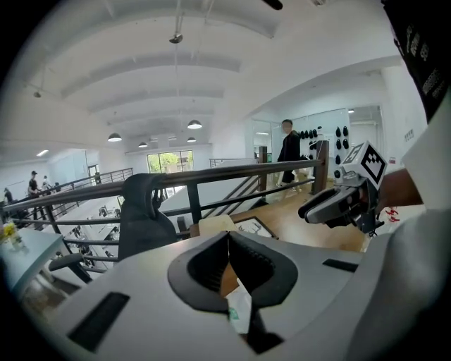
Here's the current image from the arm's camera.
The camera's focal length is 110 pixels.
the surface at (298, 125)-the surface at (211, 117) closer to camera = the surface at (298, 125)
the surface at (271, 128) distance from lens = 359 cm
distance from camera to the surface at (153, 101) = 302 cm
viewer distance to the surface at (279, 138) = 375 cm
